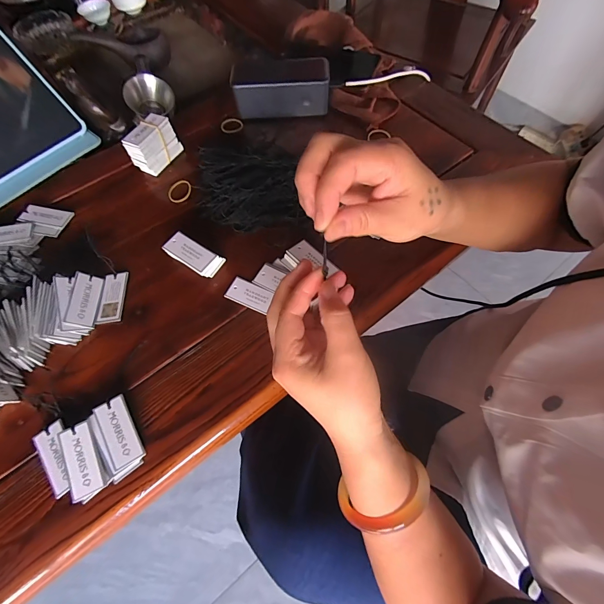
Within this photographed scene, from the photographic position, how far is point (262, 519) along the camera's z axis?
11.56 inches

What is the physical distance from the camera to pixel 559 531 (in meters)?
0.185

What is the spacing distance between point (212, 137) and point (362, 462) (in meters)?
0.449

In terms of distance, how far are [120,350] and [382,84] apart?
0.491 metres

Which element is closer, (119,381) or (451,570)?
(451,570)

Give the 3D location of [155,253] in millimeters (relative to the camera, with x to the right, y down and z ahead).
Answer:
(-169, -57, 370)

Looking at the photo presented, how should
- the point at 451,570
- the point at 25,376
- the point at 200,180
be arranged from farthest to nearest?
the point at 200,180 → the point at 25,376 → the point at 451,570

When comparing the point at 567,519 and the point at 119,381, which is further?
the point at 119,381

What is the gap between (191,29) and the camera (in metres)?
0.681

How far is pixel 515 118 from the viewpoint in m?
1.448

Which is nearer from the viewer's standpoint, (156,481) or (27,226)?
(156,481)

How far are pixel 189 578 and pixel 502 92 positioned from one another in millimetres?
2092

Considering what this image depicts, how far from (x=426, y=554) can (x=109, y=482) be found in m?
0.255

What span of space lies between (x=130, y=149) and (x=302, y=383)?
37.1cm

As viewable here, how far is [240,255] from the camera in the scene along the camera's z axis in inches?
14.16

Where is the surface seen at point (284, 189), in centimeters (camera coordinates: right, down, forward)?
(-2.1, -13.4, 37.9)

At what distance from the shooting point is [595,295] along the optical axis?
0.750 feet

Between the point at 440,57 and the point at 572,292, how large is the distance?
3.570ft

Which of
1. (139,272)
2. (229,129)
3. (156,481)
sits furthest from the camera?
(229,129)

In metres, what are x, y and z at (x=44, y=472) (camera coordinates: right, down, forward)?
(-0.222, 0.147, 0.276)

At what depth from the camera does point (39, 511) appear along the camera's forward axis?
26.4 centimetres

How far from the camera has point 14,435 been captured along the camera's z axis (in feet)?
0.929

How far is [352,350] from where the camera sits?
204 mm
